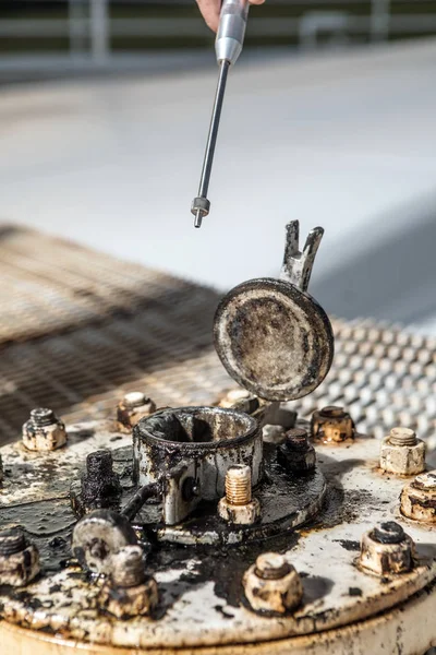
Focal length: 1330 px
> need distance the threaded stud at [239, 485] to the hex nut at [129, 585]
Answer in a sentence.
The Euclidean distance from the threaded stud at [239, 485] to the hex nut at [129, 585] measures 8.8 centimeters.
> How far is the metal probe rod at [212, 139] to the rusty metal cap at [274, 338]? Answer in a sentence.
A straight line from the metal probe rod at [212, 139] to the rusty metal cap at [274, 338] would be 12.7 centimeters long.
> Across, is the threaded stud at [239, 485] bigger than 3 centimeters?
No
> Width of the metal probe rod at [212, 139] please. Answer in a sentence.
The width of the metal probe rod at [212, 139] is 0.5 centimeters.
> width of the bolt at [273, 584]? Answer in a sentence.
Side to side, the width of the bolt at [273, 584] is about 2.8 centimeters.
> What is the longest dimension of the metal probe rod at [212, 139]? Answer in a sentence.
Taking its longest dimension, the metal probe rod at [212, 139] measures about 10.1 centimeters.
